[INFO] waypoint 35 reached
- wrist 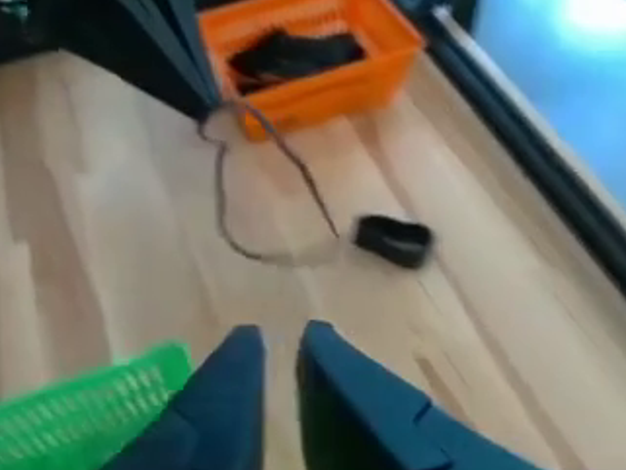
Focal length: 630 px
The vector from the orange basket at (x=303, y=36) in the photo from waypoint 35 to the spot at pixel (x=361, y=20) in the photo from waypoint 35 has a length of 5.9 centimetres.
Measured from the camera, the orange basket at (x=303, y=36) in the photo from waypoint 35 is 52.7 centimetres away.
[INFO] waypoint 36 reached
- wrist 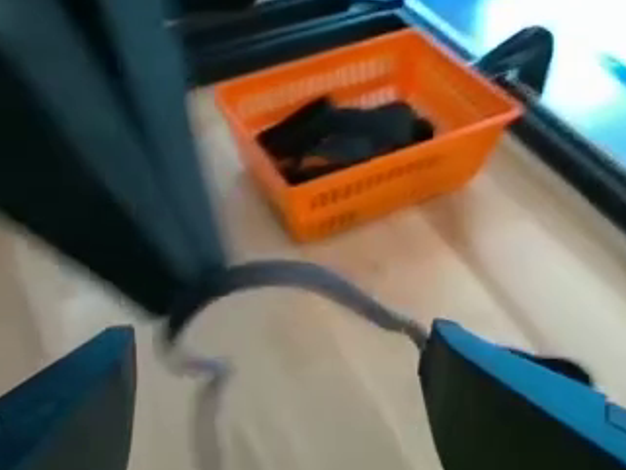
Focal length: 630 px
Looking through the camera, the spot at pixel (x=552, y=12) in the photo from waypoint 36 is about 233.4 centimetres away.
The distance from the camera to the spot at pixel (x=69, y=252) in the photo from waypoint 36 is 8.2 centimetres.
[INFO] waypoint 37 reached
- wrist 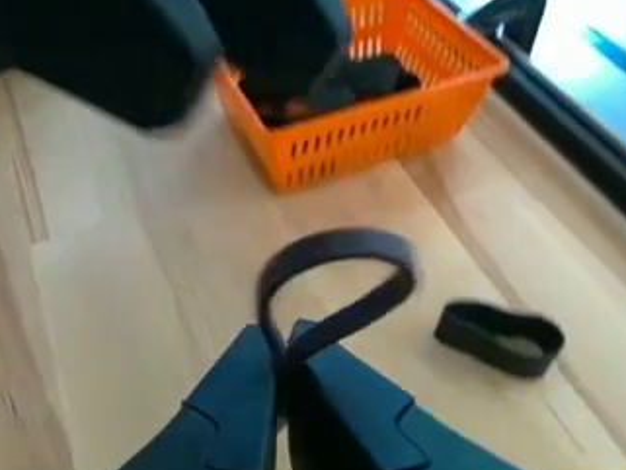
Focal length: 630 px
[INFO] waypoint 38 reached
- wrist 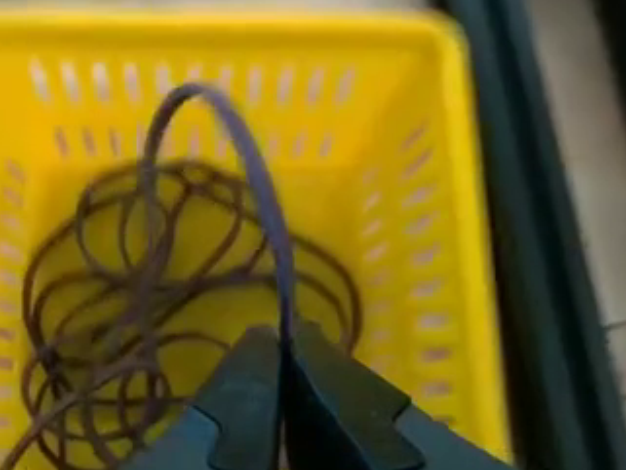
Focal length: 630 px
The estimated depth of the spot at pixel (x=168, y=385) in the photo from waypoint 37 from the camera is 28.8 centimetres.
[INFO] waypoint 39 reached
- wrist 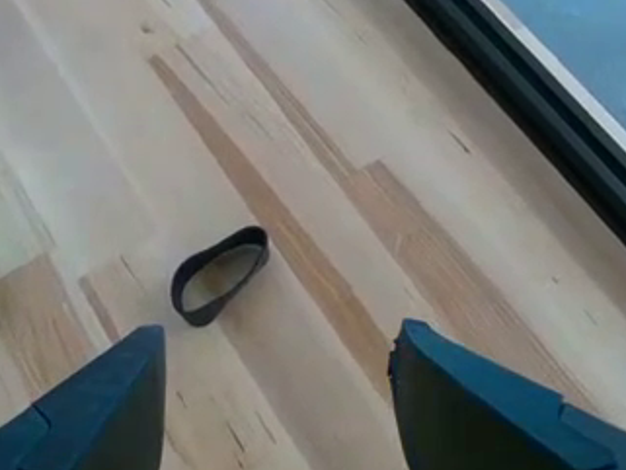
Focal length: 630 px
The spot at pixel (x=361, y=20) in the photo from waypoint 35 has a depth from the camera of 55.3 centimetres.
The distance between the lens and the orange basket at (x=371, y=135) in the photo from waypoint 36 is 40.3 centimetres.
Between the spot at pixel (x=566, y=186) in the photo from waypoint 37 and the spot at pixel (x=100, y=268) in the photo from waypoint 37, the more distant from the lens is the spot at pixel (x=566, y=186) in the photo from waypoint 37.
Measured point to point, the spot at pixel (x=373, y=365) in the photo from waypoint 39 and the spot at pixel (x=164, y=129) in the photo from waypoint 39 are 15.7 centimetres apart.
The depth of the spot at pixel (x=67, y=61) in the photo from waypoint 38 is 13.5 centimetres.
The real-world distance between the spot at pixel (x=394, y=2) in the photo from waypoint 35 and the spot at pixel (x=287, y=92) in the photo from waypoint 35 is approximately 18.1 centimetres.
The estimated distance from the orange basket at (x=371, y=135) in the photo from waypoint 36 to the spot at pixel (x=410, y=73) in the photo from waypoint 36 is 7.3 centimetres.
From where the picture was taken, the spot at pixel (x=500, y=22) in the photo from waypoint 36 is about 229.2 centimetres away.
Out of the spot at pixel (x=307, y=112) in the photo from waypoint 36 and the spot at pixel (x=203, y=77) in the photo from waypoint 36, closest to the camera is the spot at pixel (x=307, y=112) in the photo from waypoint 36.
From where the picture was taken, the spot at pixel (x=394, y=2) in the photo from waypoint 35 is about 58.6 centimetres away.
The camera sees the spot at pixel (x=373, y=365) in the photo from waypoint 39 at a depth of 29.4 centimetres.
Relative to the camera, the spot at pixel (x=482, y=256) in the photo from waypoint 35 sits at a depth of 44.3 centimetres.
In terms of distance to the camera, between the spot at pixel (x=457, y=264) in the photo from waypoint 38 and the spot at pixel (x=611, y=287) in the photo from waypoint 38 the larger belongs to the spot at pixel (x=611, y=287) in the photo from waypoint 38.
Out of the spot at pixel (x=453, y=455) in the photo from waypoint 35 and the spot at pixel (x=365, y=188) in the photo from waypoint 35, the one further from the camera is the spot at pixel (x=365, y=188) in the photo from waypoint 35.
